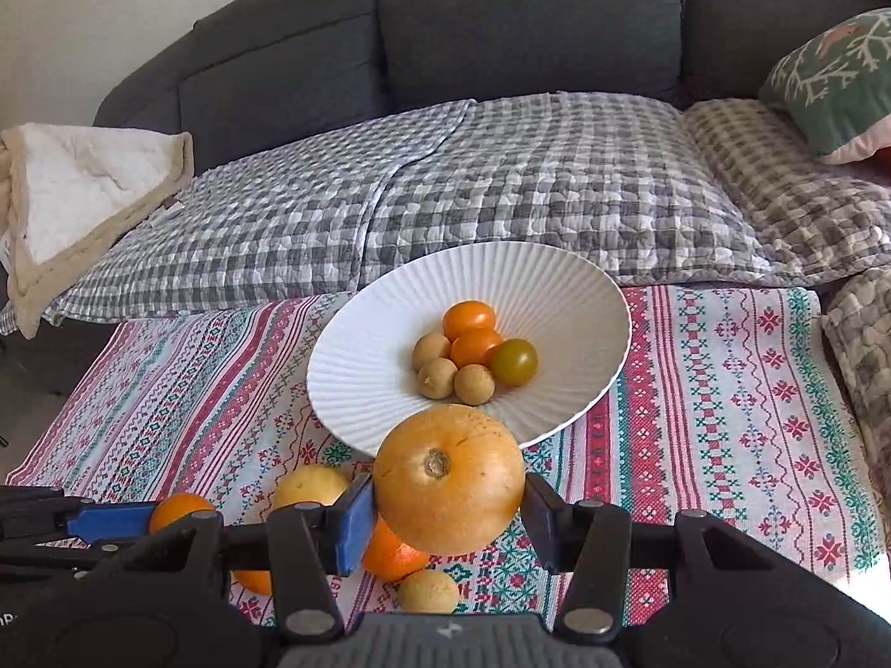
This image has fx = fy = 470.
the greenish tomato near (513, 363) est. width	3 cm
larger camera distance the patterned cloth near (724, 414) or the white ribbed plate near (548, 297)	the white ribbed plate
